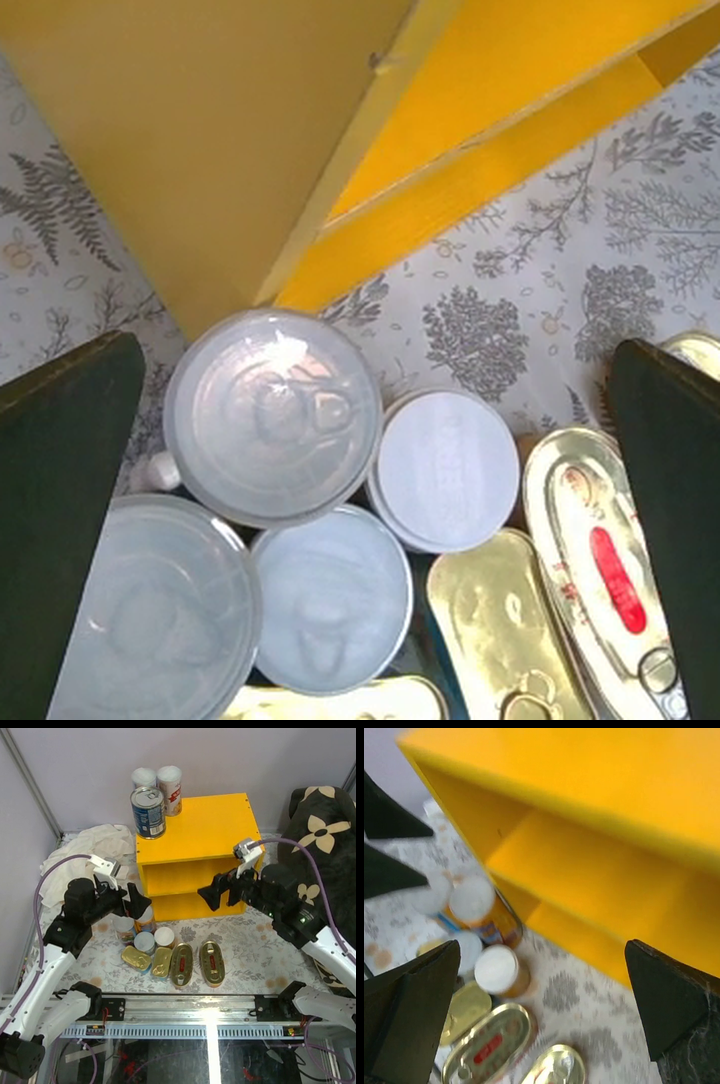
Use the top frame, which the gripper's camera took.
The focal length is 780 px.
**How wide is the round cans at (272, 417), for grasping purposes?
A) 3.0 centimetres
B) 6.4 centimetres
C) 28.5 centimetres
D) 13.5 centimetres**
B

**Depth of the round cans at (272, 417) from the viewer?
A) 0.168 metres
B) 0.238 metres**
B

